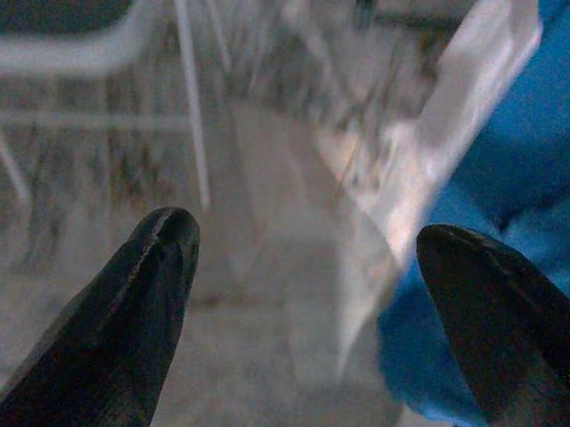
farther-by the spot at (231, 32) vs the spot at (297, 350):
12.2 in
farther object (the spot at (174, 165) | the spot at (126, 121)):
the spot at (174, 165)
range to the spot at (232, 280):
28.5 in
depth to the spot at (336, 343):
26.6 in
